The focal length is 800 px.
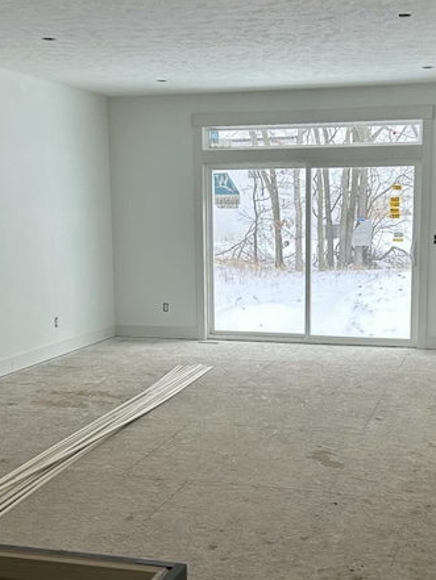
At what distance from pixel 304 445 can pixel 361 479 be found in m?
0.71

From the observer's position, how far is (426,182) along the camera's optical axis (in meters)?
8.18

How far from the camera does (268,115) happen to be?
8598 millimetres

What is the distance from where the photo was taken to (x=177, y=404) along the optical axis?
6197mm

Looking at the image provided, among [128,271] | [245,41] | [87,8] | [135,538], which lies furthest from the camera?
[128,271]

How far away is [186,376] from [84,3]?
343 centimetres

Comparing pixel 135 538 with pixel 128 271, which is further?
pixel 128 271

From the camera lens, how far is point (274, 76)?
302 inches

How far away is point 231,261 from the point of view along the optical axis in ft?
29.9

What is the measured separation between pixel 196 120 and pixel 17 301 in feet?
9.55

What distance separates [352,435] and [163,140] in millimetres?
4848

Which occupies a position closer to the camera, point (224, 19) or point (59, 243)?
point (224, 19)

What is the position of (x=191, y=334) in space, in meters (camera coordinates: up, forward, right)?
(-0.52, 9.17, -0.30)

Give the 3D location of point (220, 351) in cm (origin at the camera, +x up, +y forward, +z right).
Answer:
(-65, 837, 3)

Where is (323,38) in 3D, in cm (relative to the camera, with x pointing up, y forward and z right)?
(185, 591, 78)

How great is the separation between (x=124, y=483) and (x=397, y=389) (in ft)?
9.48

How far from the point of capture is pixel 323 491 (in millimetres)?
4251

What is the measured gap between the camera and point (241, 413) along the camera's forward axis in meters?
5.87

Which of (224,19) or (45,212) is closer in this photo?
(224,19)

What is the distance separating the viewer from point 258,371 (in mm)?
7362

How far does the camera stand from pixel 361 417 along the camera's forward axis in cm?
568

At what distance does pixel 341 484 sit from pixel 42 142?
16.2 ft

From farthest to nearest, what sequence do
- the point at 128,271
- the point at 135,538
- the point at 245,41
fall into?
1. the point at 128,271
2. the point at 245,41
3. the point at 135,538
